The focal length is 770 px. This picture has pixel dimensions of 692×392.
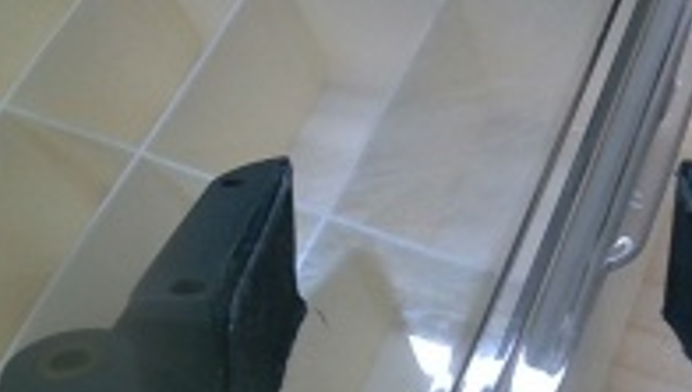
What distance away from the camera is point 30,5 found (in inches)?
10.77

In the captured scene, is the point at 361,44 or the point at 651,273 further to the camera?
the point at 361,44

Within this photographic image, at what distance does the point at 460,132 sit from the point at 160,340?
13.9 cm

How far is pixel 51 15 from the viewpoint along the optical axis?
0.912 ft

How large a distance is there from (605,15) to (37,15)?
216mm

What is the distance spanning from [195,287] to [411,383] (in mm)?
117

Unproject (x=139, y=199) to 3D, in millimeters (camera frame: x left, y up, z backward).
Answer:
(50, -1, -192)

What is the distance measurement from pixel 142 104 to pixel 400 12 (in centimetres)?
9.5

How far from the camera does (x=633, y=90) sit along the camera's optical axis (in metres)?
0.116

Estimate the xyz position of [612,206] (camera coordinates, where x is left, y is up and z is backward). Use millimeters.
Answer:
(-40, -2, -112)

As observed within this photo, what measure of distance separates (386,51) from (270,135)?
4.2 centimetres

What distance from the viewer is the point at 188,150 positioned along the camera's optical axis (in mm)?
200

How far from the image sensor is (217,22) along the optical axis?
0.248 metres

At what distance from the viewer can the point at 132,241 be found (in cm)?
19.3

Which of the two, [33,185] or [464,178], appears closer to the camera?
[464,178]

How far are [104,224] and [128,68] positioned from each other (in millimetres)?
72

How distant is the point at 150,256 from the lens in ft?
0.651

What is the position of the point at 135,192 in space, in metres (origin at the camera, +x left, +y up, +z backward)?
(0.050, 0.001, -0.190)

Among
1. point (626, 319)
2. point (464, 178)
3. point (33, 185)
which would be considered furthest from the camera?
point (33, 185)

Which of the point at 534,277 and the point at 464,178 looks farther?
the point at 464,178

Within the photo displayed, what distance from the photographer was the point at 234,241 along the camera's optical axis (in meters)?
0.083

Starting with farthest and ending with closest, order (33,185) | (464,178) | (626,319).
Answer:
(33,185)
(464,178)
(626,319)

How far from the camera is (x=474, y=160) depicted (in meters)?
0.203
